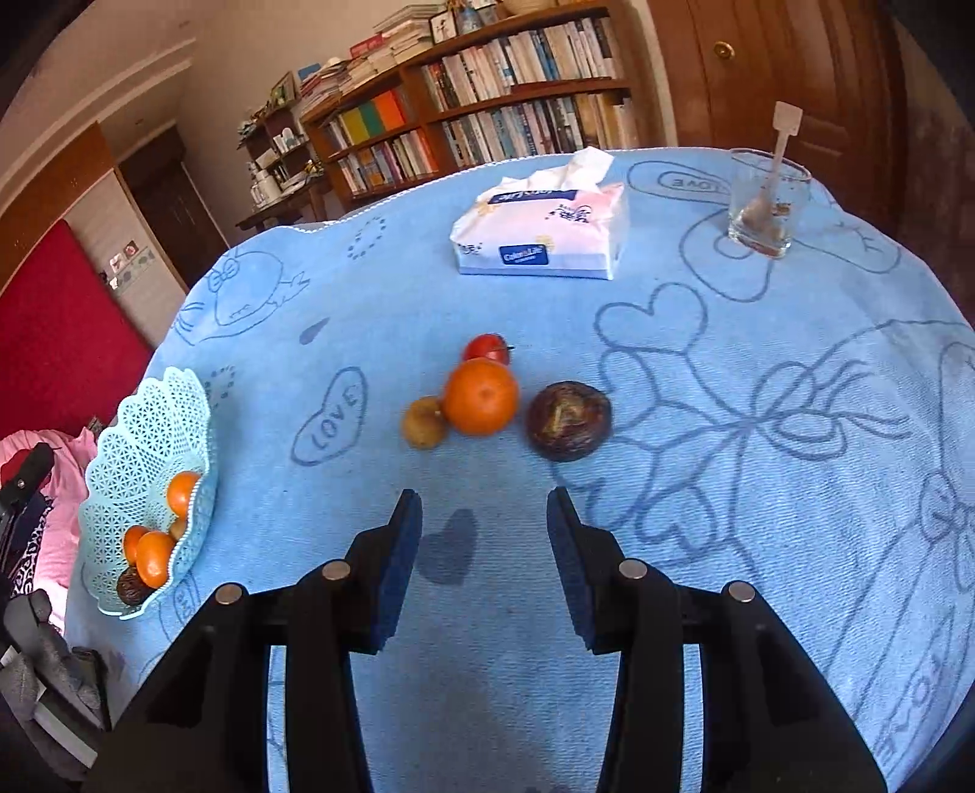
Q1. Ignore everything else; how wide is the dark brown fruit at (x=570, y=416), in inches? Leave out the unit.
A1. 1.5

Q2. Distance from the blue cloth at (x=790, y=444) to the basket at (x=164, y=433), in inches? Leave out the unit.
A2. 18.5

Q3. Depth-wise, which is further back, the basket at (x=164, y=433) or the dark brown fruit at (x=570, y=416)?
A3. basket

Q4. What depth would a depth sensor at the camera report for the blue cloth, in inches? Leave out the unit.
A4. 5.3

